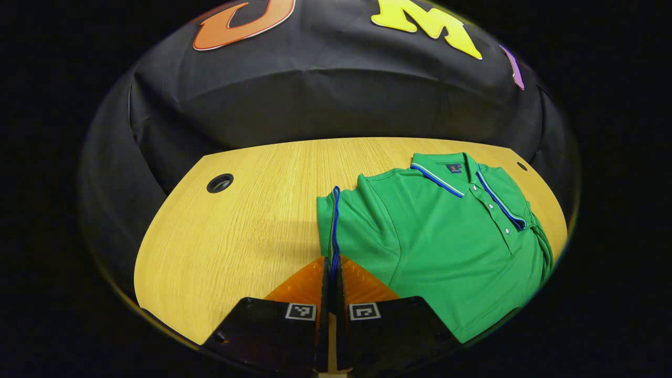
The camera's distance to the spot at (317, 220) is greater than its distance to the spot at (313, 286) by 8.8cm.
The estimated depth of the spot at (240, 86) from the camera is 23.5cm.
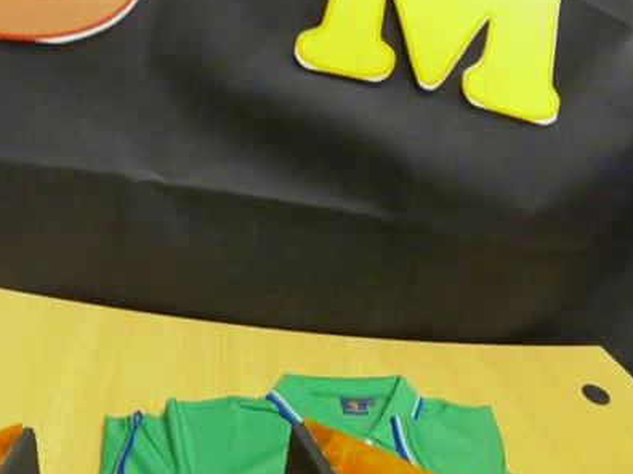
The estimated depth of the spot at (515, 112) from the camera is 57.3cm.
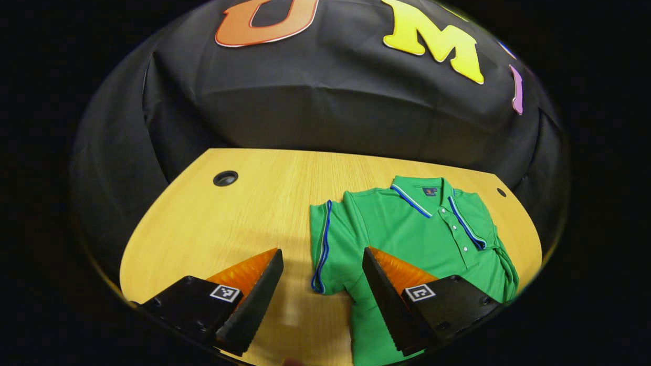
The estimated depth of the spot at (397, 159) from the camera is 41.4cm.
